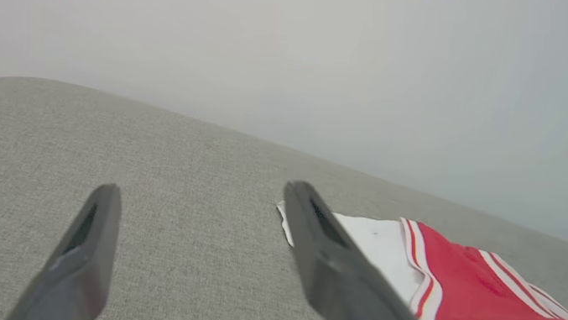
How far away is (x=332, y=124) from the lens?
680mm

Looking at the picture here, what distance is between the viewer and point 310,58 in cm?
61.3

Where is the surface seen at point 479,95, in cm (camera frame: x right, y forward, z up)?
(28.9, 67.3, 9.8)

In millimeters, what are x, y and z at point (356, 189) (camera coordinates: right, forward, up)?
(74, 463, -31)

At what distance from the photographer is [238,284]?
28.9 cm

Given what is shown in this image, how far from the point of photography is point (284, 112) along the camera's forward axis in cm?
66.0

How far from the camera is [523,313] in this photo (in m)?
0.36

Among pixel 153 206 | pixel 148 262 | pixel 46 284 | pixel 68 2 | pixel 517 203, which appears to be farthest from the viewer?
pixel 517 203

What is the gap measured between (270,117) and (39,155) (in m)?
0.40

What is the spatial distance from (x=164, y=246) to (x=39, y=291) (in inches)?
9.05

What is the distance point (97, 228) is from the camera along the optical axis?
84 millimetres

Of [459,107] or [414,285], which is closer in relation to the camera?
[414,285]

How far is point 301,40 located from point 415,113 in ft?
0.72

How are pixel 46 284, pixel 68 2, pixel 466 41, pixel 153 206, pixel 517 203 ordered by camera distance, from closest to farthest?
1. pixel 46 284
2. pixel 153 206
3. pixel 68 2
4. pixel 466 41
5. pixel 517 203

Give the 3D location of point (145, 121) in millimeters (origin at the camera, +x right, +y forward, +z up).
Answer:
(-150, 429, 41)

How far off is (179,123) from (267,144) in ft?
0.34

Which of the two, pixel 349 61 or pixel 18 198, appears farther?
pixel 349 61

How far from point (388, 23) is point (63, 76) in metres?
0.50

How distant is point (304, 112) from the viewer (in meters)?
0.67

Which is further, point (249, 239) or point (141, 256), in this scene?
point (249, 239)

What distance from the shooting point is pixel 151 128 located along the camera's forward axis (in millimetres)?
422

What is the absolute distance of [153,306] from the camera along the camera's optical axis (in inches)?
9.88

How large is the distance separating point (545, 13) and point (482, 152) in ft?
0.74
